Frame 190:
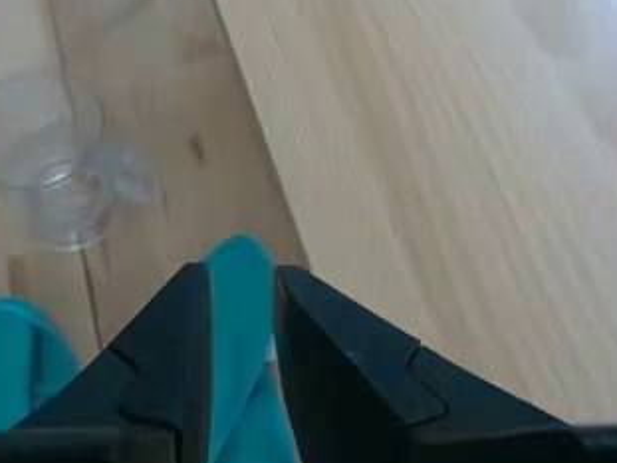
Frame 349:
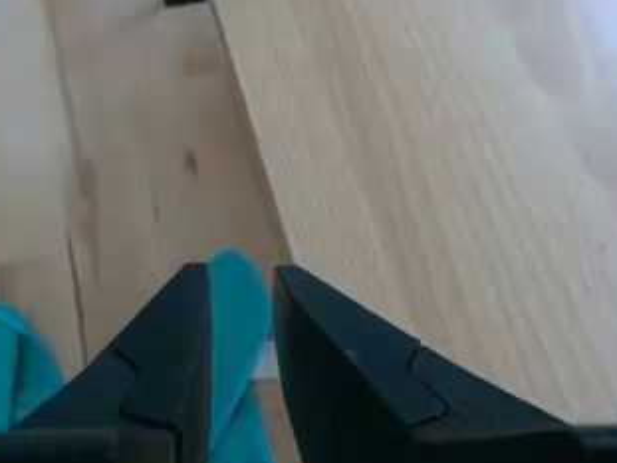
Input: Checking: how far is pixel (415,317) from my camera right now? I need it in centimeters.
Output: 22.3
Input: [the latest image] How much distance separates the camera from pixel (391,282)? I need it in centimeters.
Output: 22.7
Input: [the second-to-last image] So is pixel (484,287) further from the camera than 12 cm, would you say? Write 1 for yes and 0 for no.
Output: 1
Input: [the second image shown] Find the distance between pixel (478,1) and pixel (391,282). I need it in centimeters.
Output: 14.2
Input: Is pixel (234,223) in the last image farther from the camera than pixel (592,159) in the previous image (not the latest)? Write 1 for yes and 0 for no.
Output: 1
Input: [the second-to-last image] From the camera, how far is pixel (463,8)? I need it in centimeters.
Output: 27.4
